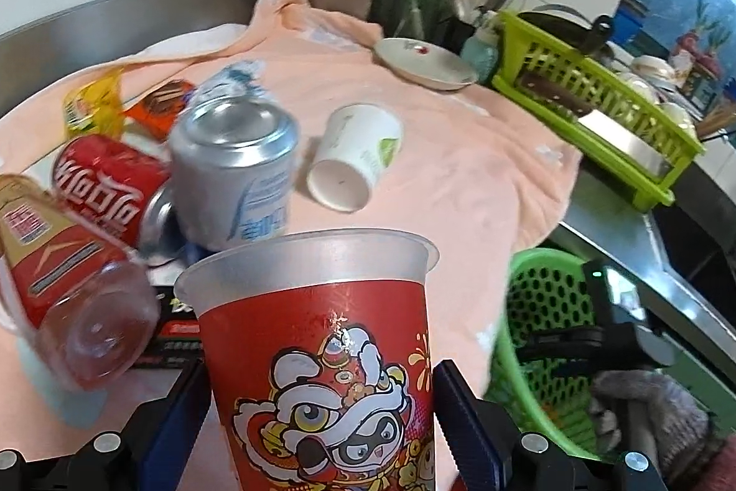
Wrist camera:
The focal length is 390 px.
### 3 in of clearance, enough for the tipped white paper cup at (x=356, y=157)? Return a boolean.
true

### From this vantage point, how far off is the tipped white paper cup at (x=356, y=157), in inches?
11.0 in

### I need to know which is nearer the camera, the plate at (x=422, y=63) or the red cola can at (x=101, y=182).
the red cola can

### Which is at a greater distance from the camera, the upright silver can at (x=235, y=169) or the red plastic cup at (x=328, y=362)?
the upright silver can

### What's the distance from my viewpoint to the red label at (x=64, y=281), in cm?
12.5 cm

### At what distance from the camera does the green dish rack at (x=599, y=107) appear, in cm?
44.9 cm

